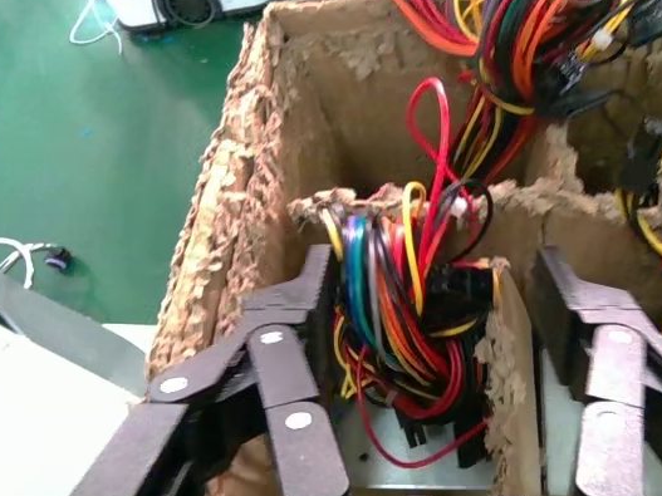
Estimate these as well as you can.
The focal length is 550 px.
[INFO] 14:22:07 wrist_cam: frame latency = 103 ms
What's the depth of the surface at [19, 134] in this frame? 187 cm from the camera.
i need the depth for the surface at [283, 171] 21 cm from the camera.
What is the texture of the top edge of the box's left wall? Rough, torn and ragged
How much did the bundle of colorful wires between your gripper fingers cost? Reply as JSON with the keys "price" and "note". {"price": null, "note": "The photo can't show what the wires cost."}
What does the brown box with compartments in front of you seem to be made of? Cardboard
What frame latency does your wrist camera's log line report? The log line reports a frame latency of 103 ms.
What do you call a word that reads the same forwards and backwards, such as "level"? A word that reads the same in both directions is called a palindrome.
